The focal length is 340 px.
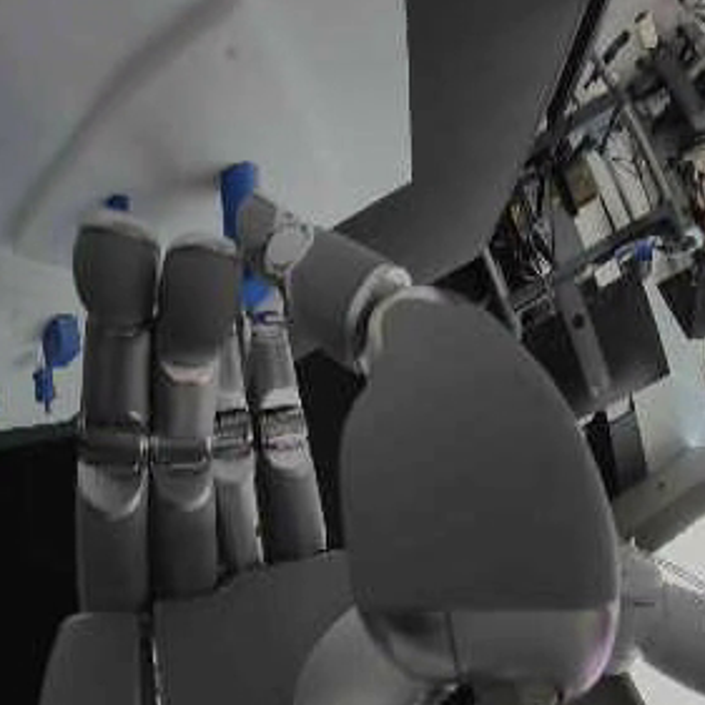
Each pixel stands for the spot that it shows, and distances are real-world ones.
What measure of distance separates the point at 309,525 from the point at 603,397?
1.27 metres

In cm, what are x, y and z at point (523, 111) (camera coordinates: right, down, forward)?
(12.7, -14.0, 20.7)

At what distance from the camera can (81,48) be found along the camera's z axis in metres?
0.06

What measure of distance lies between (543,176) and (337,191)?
1.16 m

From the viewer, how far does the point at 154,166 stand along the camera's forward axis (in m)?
0.10

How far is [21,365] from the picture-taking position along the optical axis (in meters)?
0.15

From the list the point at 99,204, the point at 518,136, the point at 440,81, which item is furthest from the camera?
the point at 518,136

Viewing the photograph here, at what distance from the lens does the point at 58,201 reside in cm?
8.7

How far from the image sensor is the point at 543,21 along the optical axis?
0.13m

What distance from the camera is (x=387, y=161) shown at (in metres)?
0.19

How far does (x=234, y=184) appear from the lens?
0.12 m

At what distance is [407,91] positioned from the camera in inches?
5.67

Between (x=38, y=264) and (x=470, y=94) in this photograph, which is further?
(x=470, y=94)

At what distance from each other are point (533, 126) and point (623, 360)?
1044 mm

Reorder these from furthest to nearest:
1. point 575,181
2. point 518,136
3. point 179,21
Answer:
point 575,181 > point 518,136 > point 179,21

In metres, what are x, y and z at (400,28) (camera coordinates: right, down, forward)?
(0.021, -0.101, 0.109)

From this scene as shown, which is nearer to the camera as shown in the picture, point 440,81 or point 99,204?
point 99,204

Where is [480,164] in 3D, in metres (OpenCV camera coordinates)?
(0.110, -0.127, 0.260)

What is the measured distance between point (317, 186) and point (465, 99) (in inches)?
3.88

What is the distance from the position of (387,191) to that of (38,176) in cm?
20.2

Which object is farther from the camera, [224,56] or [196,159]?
[196,159]

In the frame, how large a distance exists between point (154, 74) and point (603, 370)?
1.29 m

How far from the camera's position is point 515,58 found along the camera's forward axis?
15.3cm
